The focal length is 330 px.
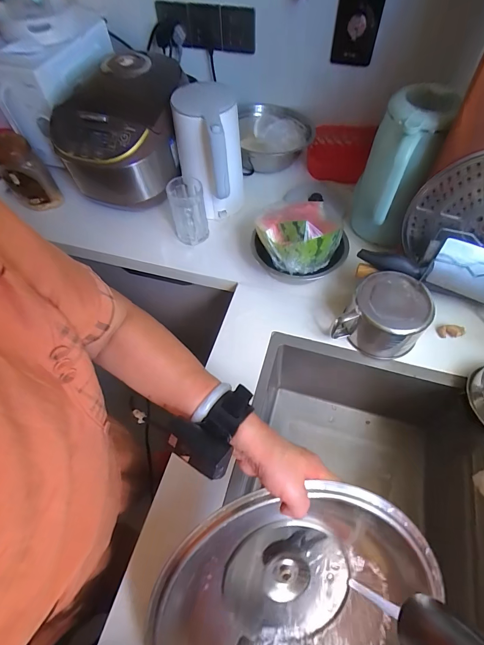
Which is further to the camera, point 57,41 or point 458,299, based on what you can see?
point 57,41

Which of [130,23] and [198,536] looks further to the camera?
[130,23]

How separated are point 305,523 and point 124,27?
4.051 feet

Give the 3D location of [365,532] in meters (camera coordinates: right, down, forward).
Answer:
(0.145, 0.248, 0.393)

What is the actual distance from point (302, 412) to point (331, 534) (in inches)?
13.68

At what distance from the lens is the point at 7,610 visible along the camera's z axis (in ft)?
0.780

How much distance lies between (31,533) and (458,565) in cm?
67.4

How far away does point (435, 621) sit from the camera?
0.256 meters

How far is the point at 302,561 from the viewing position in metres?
0.434

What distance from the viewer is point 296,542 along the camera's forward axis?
45.7 centimetres

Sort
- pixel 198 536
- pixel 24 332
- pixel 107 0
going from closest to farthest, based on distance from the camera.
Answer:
pixel 24 332
pixel 198 536
pixel 107 0

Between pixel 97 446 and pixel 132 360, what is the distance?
9.8cm

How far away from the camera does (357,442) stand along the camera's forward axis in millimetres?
717

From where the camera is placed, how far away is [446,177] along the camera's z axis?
0.537 m

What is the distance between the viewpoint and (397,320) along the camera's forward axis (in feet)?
1.781

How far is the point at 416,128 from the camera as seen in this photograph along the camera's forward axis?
1.720ft

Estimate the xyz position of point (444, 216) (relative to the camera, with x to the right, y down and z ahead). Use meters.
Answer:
(0.355, -0.187, 0.577)

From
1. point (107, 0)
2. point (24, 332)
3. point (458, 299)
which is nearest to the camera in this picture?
point (24, 332)

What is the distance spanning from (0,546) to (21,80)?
909 millimetres

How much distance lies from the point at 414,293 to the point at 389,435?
0.331 m

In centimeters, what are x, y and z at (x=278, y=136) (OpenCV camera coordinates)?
(9.7, -49.7, 87.9)

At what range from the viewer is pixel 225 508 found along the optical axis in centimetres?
35.1

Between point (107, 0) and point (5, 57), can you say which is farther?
point (107, 0)
